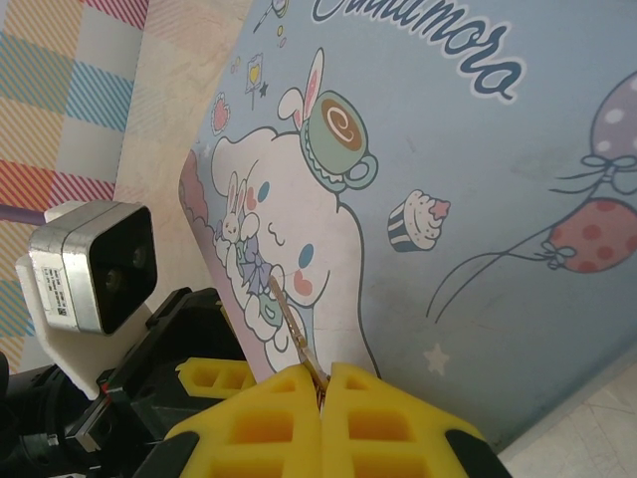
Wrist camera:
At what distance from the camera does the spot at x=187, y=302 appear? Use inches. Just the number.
7.8
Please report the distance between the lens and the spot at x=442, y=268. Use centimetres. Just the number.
8.2
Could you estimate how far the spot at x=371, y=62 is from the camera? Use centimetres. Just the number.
10.3
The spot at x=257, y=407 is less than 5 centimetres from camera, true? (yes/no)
No
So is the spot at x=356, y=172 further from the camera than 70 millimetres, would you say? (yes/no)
Yes
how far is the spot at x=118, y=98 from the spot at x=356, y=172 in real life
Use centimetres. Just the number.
67.8
